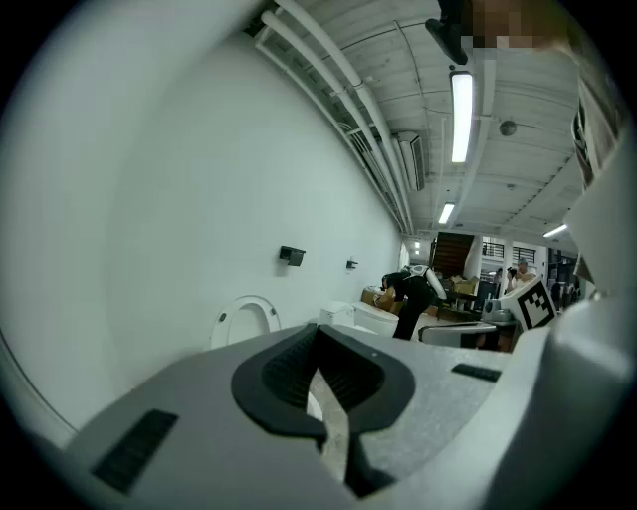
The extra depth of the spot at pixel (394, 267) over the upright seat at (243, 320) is 14.0 ft.
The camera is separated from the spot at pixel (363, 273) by 8.4 ft.
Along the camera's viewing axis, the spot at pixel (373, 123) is 4.1 ft out.
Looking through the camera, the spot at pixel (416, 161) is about 5.8 ft away.
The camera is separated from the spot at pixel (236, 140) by 2.4 ft.
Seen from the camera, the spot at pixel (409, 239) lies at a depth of 18.5 ft.
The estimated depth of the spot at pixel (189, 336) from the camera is 2.1 ft.
